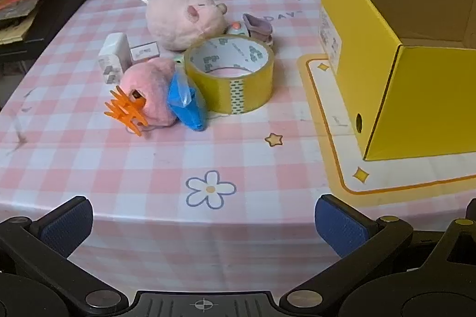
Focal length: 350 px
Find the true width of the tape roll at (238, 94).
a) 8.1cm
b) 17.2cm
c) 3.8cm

a)

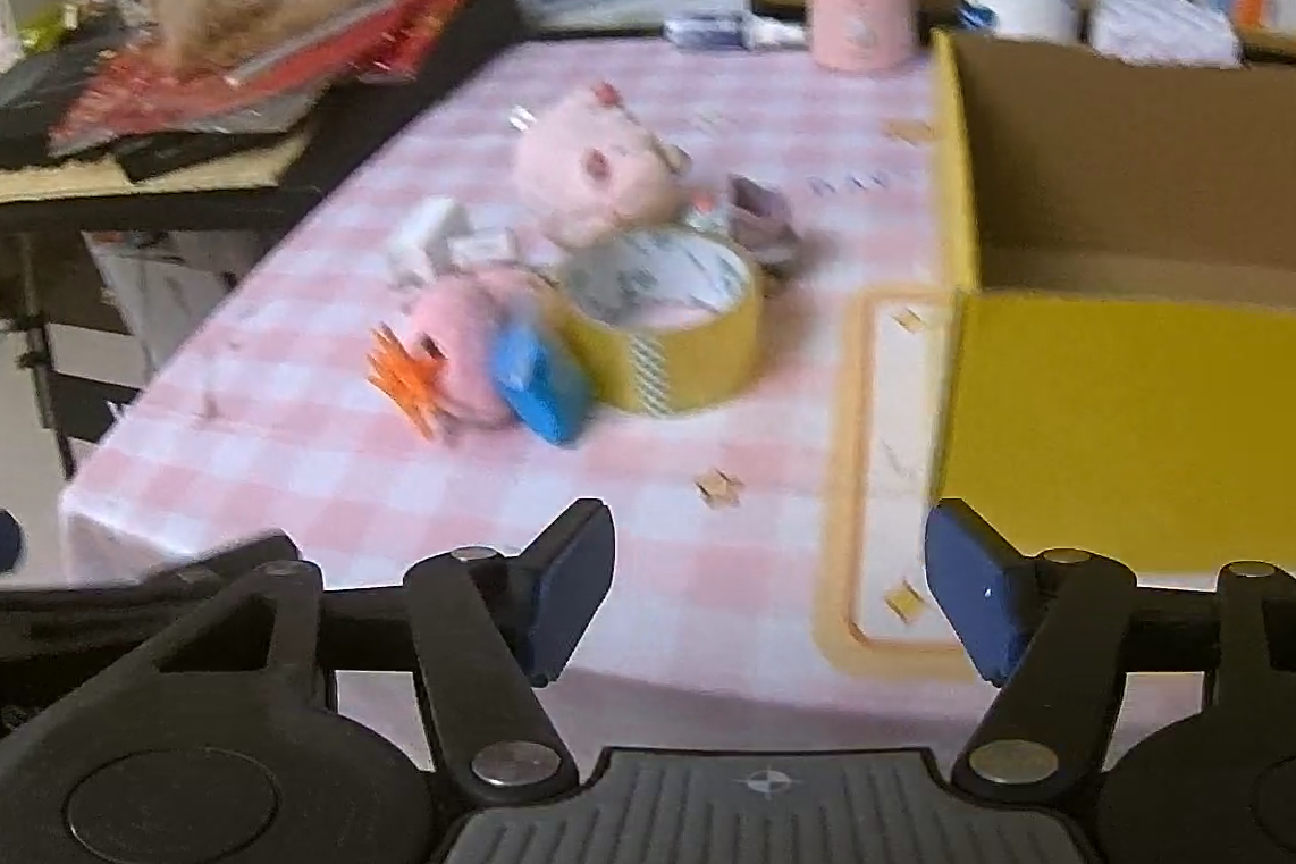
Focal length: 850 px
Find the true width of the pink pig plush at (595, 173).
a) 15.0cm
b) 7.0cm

b)

